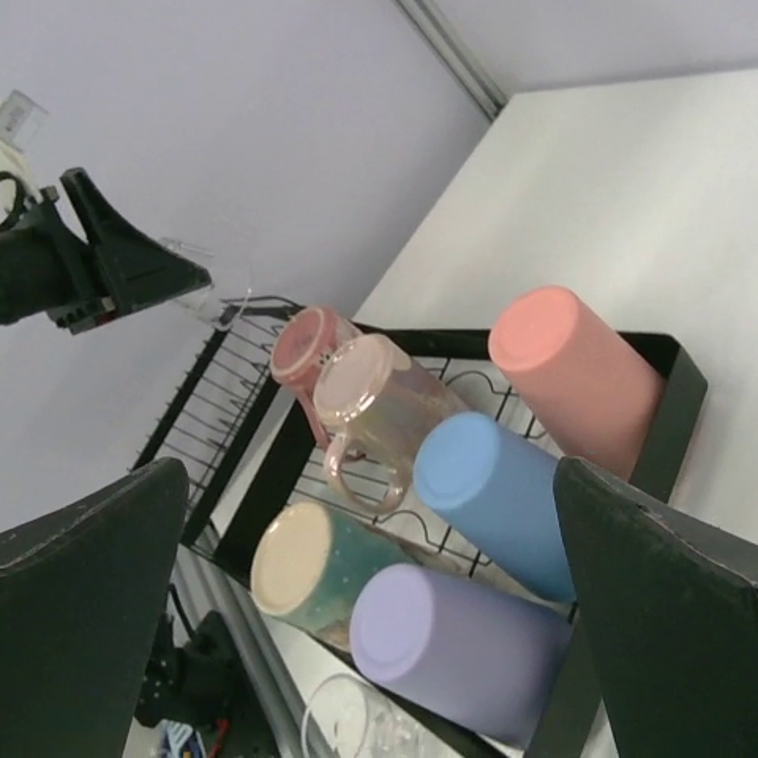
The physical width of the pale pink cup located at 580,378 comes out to 7 centimeters.
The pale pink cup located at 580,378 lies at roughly 35 centimeters from the camera.
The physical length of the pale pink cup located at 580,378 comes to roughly 12 centimeters.
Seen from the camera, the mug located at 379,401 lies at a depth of 47 centimeters.
